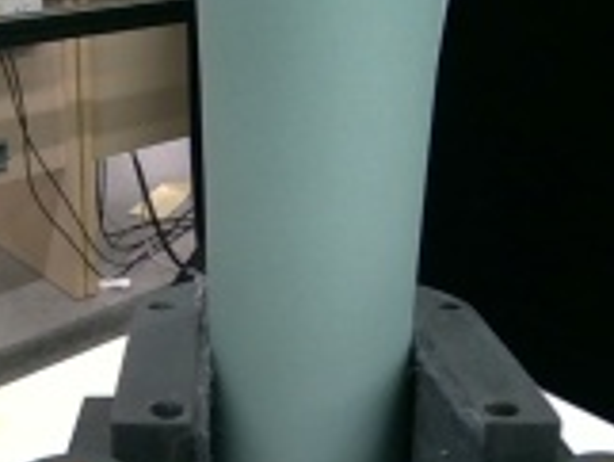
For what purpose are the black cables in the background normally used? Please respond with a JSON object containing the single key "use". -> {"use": "carrying electrical power or data signals between devices"}
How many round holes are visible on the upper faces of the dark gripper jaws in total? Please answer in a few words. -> Four round holes.
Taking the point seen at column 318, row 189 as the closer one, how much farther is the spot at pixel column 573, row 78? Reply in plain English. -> Roughly 834mm.
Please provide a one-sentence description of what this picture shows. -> A smooth, pale green cylindrical object stands between the dark jaws of a gripper, with a white surface beneath and wooden furniture and loose cables in the background.
